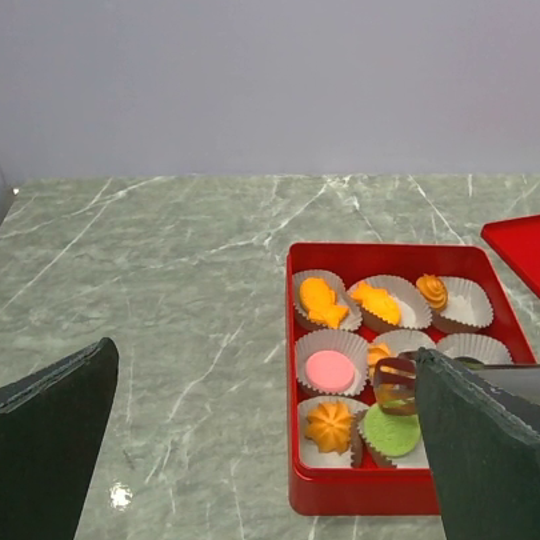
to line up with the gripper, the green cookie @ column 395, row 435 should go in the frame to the left.
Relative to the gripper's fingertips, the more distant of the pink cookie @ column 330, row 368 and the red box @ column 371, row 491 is the pink cookie.
